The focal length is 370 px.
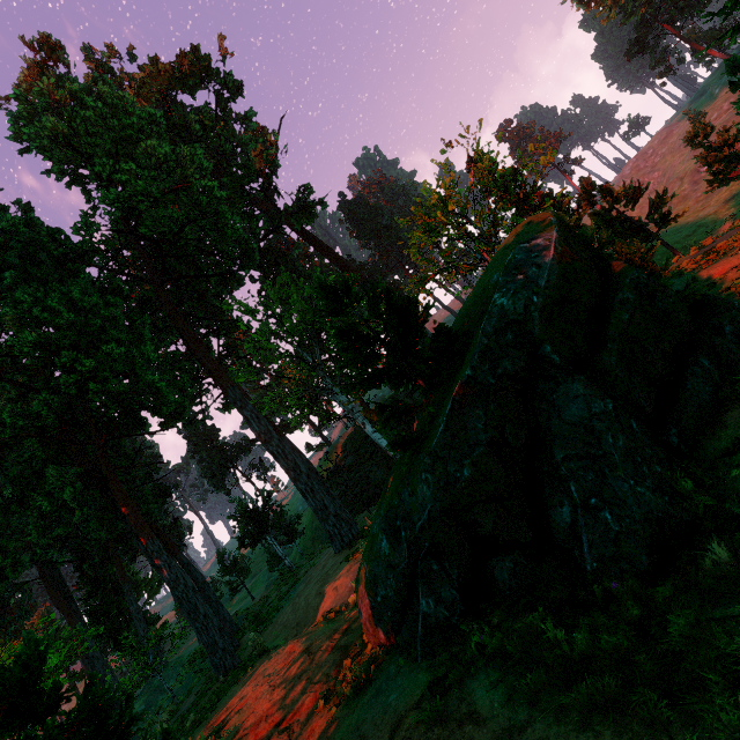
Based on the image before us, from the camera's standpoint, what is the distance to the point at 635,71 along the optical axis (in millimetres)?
77500

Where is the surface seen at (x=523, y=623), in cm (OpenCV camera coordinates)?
(182, 302, 440)

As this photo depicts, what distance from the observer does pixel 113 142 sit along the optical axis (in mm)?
25109

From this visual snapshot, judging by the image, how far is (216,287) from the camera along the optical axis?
1318 inches

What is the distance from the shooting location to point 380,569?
22.5 ft

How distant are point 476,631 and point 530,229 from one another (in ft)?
23.0

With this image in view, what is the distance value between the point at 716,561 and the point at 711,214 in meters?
38.1

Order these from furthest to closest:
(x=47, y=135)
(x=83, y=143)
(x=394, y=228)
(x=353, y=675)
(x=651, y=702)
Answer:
(x=394, y=228)
(x=83, y=143)
(x=47, y=135)
(x=353, y=675)
(x=651, y=702)

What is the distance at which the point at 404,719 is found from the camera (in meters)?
4.52

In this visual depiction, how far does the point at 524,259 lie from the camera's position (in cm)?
629

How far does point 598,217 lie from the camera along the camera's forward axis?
23922 millimetres

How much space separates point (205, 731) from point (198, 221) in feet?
88.0

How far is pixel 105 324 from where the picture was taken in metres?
18.4

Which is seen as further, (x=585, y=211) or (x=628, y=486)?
(x=585, y=211)

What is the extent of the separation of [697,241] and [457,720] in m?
37.2

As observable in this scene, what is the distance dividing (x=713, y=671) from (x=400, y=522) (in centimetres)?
438

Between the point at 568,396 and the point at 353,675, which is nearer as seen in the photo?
the point at 568,396

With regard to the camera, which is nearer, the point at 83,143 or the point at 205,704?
the point at 205,704

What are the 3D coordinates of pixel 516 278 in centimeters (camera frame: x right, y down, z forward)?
(245, -154, 619)

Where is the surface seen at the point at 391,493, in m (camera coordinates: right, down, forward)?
(0.42, 2.43, 7.30)

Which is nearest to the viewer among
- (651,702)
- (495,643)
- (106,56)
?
(651,702)

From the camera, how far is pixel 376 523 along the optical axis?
7820 mm

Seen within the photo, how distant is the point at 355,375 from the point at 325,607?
27.7ft
